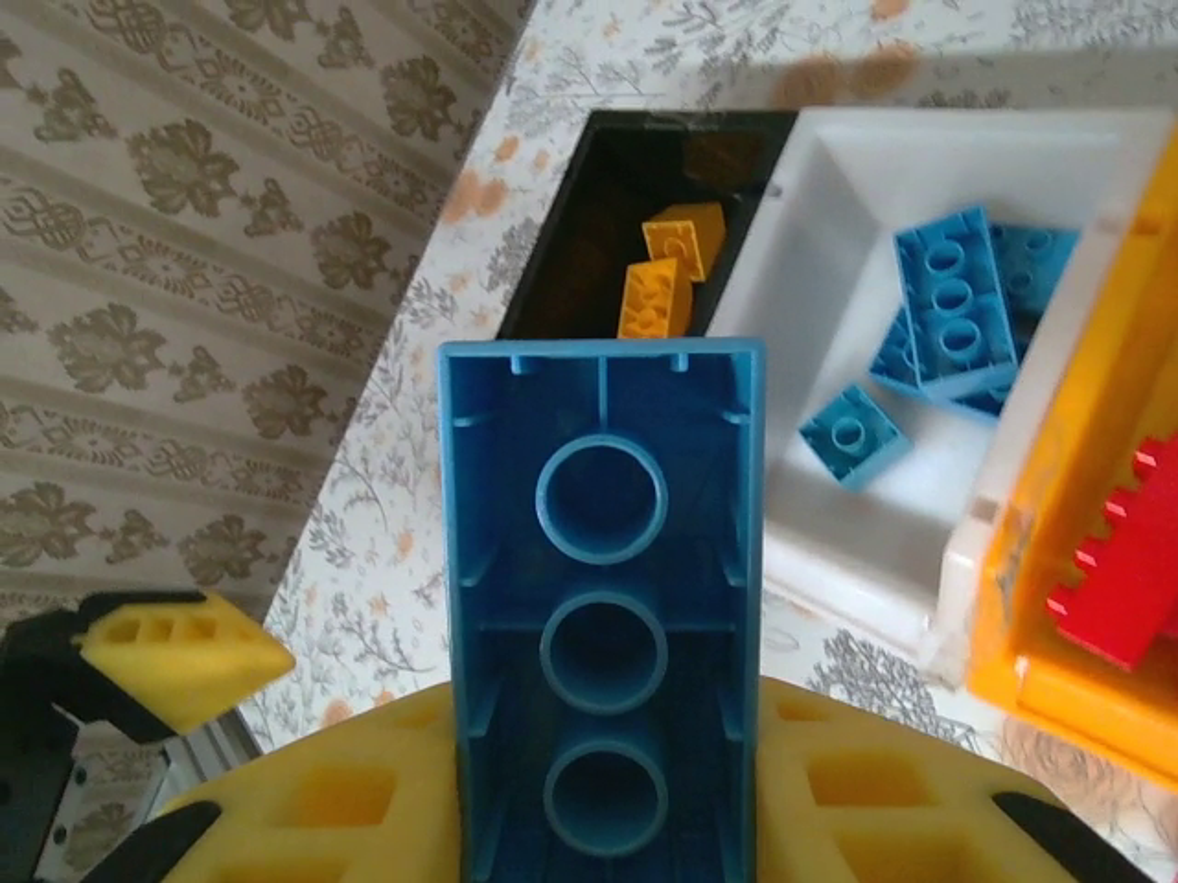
Q: If the small blue brick seen at column 853, row 436 were moved to the other side of the red lego seen at column 1123, row 607, which way would it travel in the picture, right or left?
A: right
Q: If this photo were rotated 90 degrees clockwise, would the red lego seen at column 1123, row 607 end up above or below the small blue brick seen at column 853, row 436?
A: below
Q: If the image is revealed gradually from the bottom up, which of the small blue brick seen at column 853, row 436 or the red lego seen at column 1123, row 607 appears last?
A: the small blue brick
Q: If a depth image from this camera shows near things brighter, would the red lego seen at column 1123, row 607 appear brighter than the small blue brick seen at column 853, row 436?
A: yes
